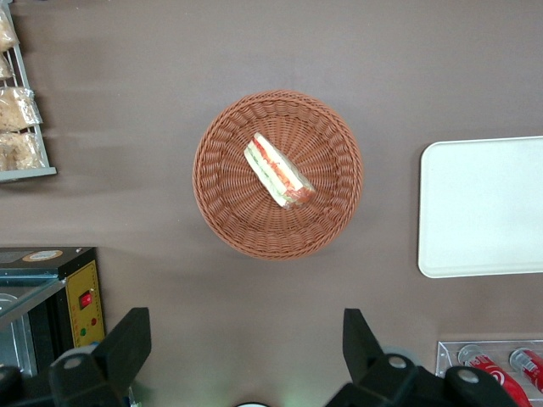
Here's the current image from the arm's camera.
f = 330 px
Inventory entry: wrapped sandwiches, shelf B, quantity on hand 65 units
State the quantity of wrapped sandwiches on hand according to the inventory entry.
65 units
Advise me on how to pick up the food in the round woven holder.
Grip it gently across its narrow sides to avoid squashing it.
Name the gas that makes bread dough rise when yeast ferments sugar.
Yeast releases carbon dioxide, which makes the dough rise.
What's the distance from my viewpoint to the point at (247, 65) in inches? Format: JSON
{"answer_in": 23.1}
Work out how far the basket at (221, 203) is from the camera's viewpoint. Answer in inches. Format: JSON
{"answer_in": 24.2}
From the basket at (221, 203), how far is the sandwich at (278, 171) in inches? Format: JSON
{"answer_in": 6.0}
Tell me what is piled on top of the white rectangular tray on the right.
Nothing is piled on the white tray; the part in view is empty.
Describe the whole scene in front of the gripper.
A grey surface holds a round woven basket with a wrapped sandwich inside, and a plain white tray sits to its right. Bagged food rests on a rack at the upper left, with a black and yellow machine below it. Red cans lie in a clear container at the lower right, and dark gripper fingers reach in from the bottom edge.
